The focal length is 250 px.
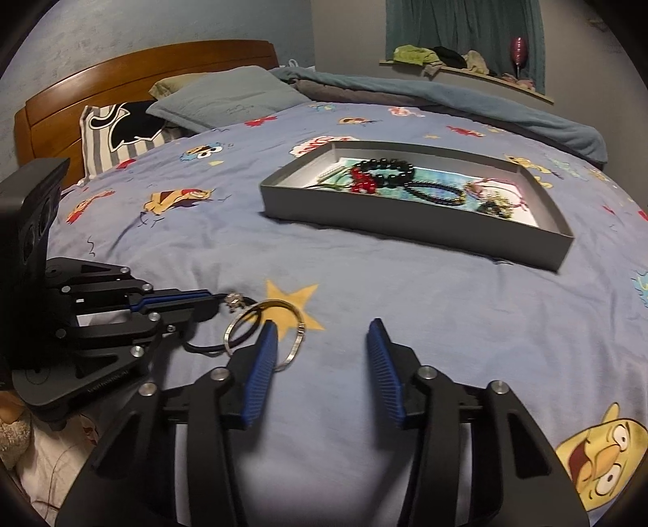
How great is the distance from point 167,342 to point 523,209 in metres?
0.36

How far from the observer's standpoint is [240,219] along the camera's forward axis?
0.789 ft

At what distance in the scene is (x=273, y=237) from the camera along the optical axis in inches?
8.10

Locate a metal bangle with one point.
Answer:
[298, 345]

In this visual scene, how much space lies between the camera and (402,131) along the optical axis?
531 mm

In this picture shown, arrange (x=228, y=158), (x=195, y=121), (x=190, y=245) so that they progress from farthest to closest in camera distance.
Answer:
(x=195, y=121), (x=228, y=158), (x=190, y=245)

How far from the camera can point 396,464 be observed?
2.99 inches

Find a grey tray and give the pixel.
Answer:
[324, 211]

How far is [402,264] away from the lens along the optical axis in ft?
0.55

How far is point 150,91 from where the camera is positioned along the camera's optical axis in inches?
29.26

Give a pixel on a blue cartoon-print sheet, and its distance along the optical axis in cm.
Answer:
(405,304), 13.9 cm

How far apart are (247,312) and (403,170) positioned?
278 mm

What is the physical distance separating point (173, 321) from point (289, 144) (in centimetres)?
43.6

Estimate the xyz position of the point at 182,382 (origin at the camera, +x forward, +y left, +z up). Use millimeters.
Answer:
(115, 79, -67)

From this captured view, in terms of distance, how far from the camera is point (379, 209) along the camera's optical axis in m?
0.19

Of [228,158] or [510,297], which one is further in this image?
[228,158]

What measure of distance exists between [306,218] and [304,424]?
0.565 ft

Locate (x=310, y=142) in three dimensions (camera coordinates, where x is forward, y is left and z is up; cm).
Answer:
(45.0, 2.0, 24.2)

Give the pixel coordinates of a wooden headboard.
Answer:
[122, 77]

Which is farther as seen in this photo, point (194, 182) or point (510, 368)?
point (194, 182)

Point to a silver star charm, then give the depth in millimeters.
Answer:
[234,302], 152 millimeters

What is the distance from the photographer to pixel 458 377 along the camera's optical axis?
0.10 meters
